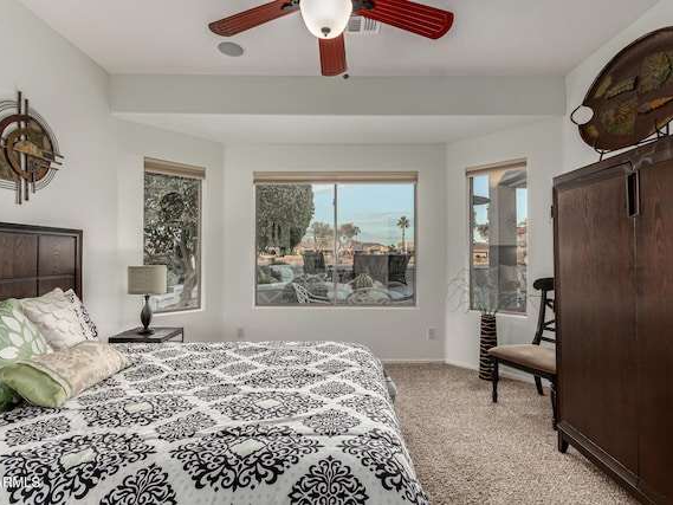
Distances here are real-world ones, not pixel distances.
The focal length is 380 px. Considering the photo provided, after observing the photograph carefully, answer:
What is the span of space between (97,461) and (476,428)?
2353mm

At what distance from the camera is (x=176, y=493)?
3.43 ft

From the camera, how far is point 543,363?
276 centimetres

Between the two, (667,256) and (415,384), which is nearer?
(667,256)

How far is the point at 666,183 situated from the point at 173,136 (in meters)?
3.86

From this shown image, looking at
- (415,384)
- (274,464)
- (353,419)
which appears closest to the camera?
(274,464)

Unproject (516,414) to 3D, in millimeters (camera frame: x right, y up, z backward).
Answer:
(1359, -1225, -2870)

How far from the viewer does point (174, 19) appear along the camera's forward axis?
2547 mm

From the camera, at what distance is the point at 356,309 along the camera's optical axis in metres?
4.23

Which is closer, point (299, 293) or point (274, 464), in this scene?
point (274, 464)

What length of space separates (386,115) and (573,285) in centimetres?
204

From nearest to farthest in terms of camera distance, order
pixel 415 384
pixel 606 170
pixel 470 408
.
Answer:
pixel 606 170, pixel 470 408, pixel 415 384

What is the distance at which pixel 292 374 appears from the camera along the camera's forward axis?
6.16 feet

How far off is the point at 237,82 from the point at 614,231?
3025 mm

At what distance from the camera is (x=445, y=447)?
2.38 meters

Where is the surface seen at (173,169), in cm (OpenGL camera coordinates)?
(-165, 84, -382)

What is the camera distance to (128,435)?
4.01 ft

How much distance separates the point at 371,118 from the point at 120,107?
87.0 inches

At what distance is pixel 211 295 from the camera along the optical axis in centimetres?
411

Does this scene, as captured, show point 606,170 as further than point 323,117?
No

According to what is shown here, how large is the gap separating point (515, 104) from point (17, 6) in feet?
12.2

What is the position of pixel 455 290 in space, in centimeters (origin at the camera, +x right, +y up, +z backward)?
(130, -41, -413)

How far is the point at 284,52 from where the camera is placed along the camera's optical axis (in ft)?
9.71
